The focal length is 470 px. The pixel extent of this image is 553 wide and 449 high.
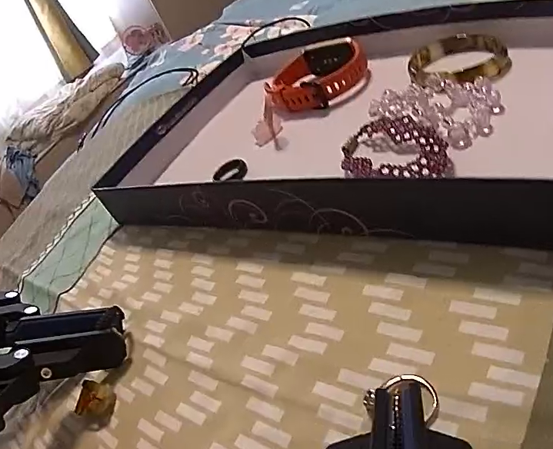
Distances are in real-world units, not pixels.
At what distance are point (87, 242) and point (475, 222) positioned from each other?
0.273m

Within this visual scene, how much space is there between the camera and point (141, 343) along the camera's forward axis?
211mm

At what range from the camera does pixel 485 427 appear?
110mm

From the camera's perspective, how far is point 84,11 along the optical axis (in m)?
2.393

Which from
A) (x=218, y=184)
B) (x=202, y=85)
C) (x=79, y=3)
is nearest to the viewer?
(x=218, y=184)

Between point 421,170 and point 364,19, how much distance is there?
174mm

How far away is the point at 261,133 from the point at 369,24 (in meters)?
0.116

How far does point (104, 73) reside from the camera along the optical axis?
7.421 ft

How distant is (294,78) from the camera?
335 mm

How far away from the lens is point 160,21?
239.7cm

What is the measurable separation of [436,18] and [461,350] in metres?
0.240

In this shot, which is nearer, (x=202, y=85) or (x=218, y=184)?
(x=218, y=184)

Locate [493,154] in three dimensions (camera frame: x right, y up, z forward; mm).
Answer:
(93, 33, 190)

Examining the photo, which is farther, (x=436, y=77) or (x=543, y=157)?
(x=436, y=77)

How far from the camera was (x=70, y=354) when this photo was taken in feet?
0.619

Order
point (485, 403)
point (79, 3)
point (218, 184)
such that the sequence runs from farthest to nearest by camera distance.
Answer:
1. point (79, 3)
2. point (218, 184)
3. point (485, 403)

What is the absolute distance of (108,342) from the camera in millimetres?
199

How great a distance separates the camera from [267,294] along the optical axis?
0.633ft

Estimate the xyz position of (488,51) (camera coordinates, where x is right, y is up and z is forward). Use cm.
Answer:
(12.7, 11.5, 26.5)

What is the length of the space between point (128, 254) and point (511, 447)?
0.788 feet

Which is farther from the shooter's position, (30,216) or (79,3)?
(79,3)

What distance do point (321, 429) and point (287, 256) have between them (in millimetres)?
85

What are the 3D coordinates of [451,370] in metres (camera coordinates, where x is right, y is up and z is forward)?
(0.051, -0.043, 0.128)
